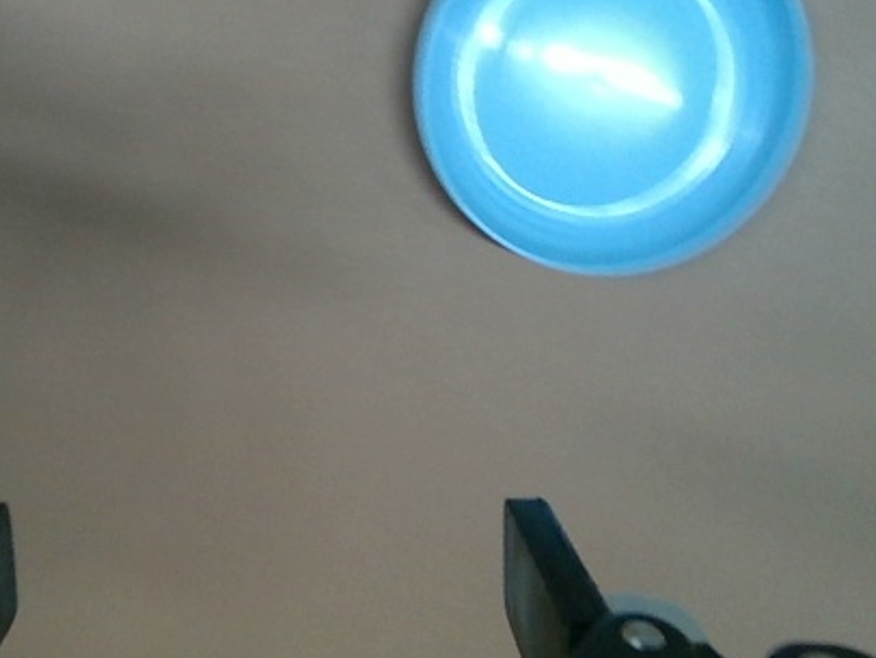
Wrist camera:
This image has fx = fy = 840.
fingertips to the blue plate at pixel column 616, row 65 along approach axis - 29 cm
Wrist-cam up/down from the gripper's centerline toward the blue plate at pixel column 616, row 65 - Up
the blue plate at pixel column 616, row 65 offset from gripper (L/R) - Right by 17 cm
